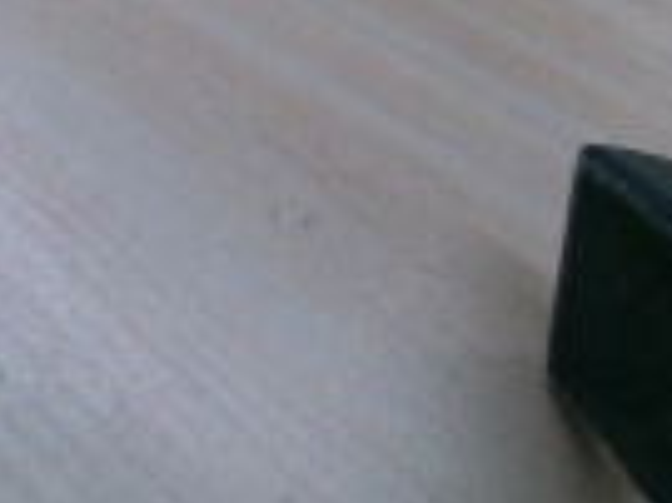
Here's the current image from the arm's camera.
More than 20 cm between the camera and the surface at x=340, y=256?
1) Yes
2) No
2)
From this vantage point, how far off is the surface at x=430, y=117?
1) 50.9 cm
2) 12.2 cm
3) 25.0 cm
2)
Please report the distance between the lens and the surface at x=400, y=181.
1) 6.4 cm
2) 11.8 cm
3) 22.0 cm
2)
Please tell me the depth of the surface at x=261, y=131 as seen from the camera.
1) 11.8 cm
2) 18.3 cm
1)
